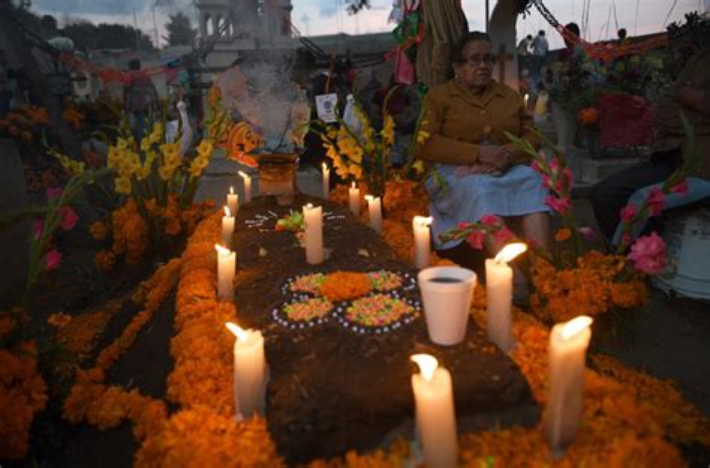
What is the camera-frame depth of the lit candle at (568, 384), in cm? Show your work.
Edges: (572, 318), (556, 454)
True size across the view: about 36.6 cm
Size in the image = sqrt((572 - 556)^2 + (454 - 318)^2) = 137 px
Focal length: about 520 px
Distance = focal length * true size / size in the image = 520 * 36.6 / 137 = 138.9 cm
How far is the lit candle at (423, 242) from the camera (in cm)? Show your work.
Edges: (422, 216), (422, 269)
True size across the view: about 29.6 cm
Size in the image = 269 - 216 = 53 px
Distance = focal length * true size / size in the image = 520 * 29.6 / 53 = 290.4 cm
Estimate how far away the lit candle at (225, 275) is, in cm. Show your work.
Edges: (224, 246), (227, 299)
True size across the view: about 26.0 cm
Size in the image = sqrt((227 - 224)^2 + (299 - 246)^2) = 53 px
Distance = focal length * true size / size in the image = 520 * 26.0 / 53 = 255.1 cm
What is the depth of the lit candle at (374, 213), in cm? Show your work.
Edges: (372, 195), (377, 232)
True size across the view: about 26.6 cm
Size in the image = sqrt((377 - 372)^2 + (232 - 195)^2) = 37 px
Distance = focal length * true size / size in the image = 520 * 26.6 / 37 = 373.8 cm
